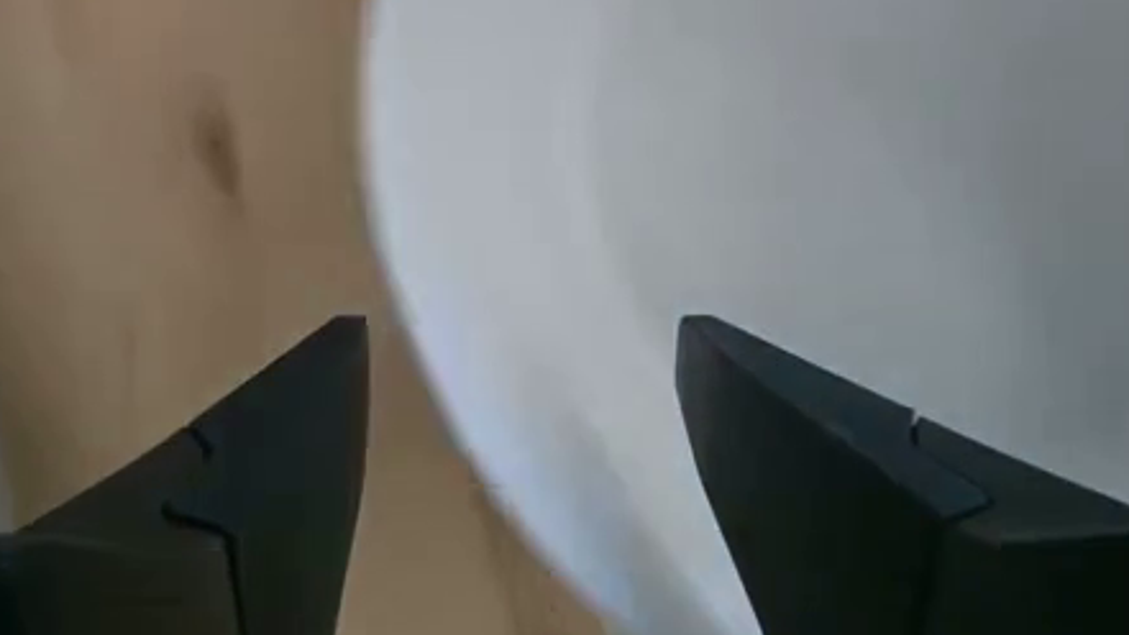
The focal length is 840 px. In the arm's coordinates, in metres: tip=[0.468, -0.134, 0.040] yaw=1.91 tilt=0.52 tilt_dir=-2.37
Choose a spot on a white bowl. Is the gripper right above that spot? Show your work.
White bowl: pixel (830, 44)
Spot straight below the gripper: (572, 341)
Error right in the image ≈ 0.045 m
Error up in the image ≈ 0.051 m
Image right, in the arm's axes = (cos(yaw), sin(yaw)) = (cos(1.91), sin(1.91)) = (-0.333, 0.943)
Image up, in the arm's axes = (-sin(yaw), cos(yaw)) = (-0.943, -0.333)
Move = error right * image right + error up * image up = 0.045 * (-0.333, 0.943) + 0.051 * (-0.943, -0.333) = (-0.063, 0.025) m
Goal = tip + move = (0.468, -0.134) + (-0.063, 0.025) = (0.405, -0.109) m
Length of the move = sqrt((-0.063)^2 + 0.025^2) = 0.068 m
Lined up (within 0.02 m)? 0.068 >= 0.02, so no
